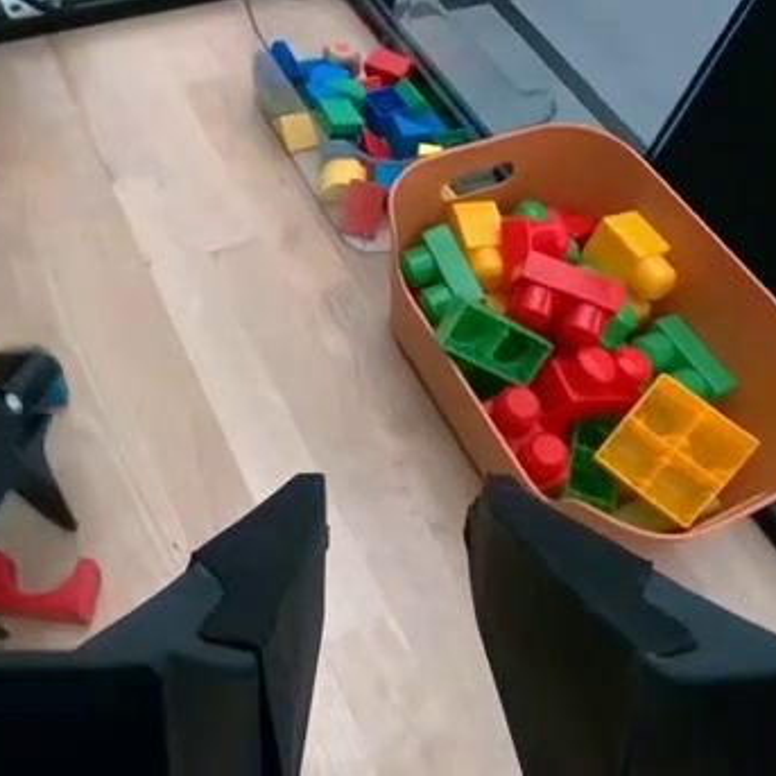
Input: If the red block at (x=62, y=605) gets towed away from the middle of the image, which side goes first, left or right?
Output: left
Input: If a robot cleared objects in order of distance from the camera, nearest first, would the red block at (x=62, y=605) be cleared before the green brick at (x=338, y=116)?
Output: yes
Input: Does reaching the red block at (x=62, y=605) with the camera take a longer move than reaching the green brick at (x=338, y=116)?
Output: no
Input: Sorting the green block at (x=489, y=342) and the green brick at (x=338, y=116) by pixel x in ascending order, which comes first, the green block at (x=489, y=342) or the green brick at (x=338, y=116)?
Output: the green brick
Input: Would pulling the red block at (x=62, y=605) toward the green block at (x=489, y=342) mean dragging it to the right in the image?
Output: yes
